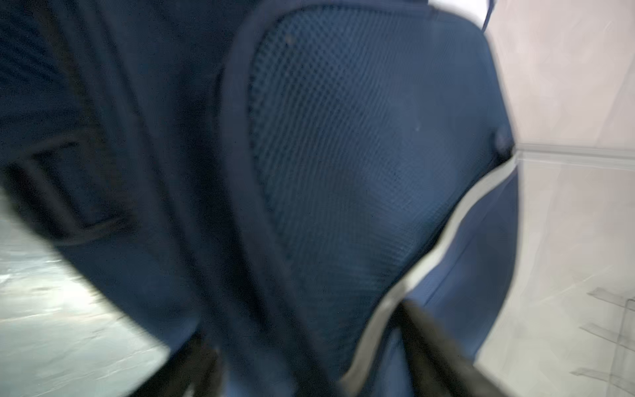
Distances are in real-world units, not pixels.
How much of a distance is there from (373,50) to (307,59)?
0.094ft

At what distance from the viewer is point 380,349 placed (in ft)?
0.259

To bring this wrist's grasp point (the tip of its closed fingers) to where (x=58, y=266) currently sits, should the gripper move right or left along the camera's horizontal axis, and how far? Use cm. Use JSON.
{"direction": "left", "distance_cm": 14.5}

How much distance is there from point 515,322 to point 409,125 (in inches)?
31.29

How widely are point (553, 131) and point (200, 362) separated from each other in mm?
889

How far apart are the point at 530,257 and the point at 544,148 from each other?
1.011 feet

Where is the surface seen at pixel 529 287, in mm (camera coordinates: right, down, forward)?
(582, 245, 605)

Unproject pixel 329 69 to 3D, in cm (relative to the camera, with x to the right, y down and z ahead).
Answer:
(0.4, -3.3, 6.4)

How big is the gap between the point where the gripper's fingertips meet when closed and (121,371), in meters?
0.162

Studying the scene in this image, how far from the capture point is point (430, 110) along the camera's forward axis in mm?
99

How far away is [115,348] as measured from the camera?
14.9cm

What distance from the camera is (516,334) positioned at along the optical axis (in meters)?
0.587

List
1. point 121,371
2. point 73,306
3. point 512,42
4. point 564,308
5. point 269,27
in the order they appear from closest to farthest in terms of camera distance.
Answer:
point 269,27
point 73,306
point 121,371
point 512,42
point 564,308

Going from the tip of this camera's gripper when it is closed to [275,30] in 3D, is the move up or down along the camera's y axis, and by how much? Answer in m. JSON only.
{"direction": "up", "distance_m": 0.090}

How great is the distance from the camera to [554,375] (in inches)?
20.65

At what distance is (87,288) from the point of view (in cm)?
13.4

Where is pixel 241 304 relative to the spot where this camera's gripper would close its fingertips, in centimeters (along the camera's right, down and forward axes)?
(-2.5, -1.6, -2.2)

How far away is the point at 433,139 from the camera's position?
0.328 feet

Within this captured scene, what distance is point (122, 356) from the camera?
0.500ft

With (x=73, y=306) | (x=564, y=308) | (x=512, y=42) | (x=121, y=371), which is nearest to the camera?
(x=73, y=306)

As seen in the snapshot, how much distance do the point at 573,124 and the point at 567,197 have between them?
0.632 ft

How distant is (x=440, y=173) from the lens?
10.3cm

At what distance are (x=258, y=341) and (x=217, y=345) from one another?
1.2 cm

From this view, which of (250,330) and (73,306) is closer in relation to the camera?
(250,330)

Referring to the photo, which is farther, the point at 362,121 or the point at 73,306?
the point at 73,306

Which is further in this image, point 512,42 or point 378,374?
point 512,42

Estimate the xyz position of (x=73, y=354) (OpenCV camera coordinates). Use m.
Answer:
(-0.149, 0.093, 0.136)
